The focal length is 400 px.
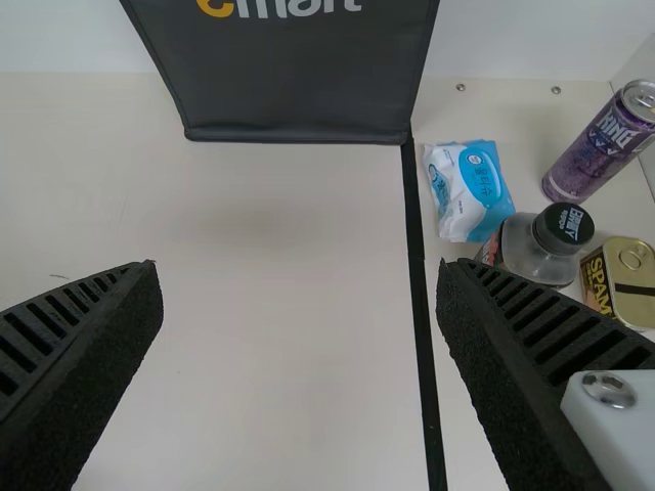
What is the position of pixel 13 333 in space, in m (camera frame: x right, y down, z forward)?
(-0.060, 0.017, 0.076)

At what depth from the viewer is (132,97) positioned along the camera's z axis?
566 millimetres

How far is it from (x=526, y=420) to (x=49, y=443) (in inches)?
3.05

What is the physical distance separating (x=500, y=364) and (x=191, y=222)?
0.457m

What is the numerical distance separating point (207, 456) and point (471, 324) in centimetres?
37.3

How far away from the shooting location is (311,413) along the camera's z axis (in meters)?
0.397

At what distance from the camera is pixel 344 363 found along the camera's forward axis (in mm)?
419

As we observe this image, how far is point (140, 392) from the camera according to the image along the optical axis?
0.402 m

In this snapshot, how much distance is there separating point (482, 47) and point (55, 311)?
0.618m

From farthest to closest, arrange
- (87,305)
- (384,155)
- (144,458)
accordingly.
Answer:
1. (384,155)
2. (144,458)
3. (87,305)

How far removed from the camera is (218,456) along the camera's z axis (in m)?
0.379

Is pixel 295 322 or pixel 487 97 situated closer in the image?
pixel 295 322

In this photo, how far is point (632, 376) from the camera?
2.42 inches

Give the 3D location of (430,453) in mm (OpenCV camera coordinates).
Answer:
(99, 201, 385)

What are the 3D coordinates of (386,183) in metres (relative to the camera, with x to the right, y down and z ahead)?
(0.074, -0.079, 0.514)

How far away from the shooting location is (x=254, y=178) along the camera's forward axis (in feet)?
1.684

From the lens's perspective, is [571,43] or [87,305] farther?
[571,43]

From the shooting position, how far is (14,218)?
0.481m

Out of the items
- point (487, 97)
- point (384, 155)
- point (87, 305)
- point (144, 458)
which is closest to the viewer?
point (87, 305)

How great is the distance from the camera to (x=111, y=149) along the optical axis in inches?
20.75

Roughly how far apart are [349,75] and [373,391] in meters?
0.341

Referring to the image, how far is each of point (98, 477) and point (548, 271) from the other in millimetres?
443

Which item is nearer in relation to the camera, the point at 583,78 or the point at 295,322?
the point at 295,322
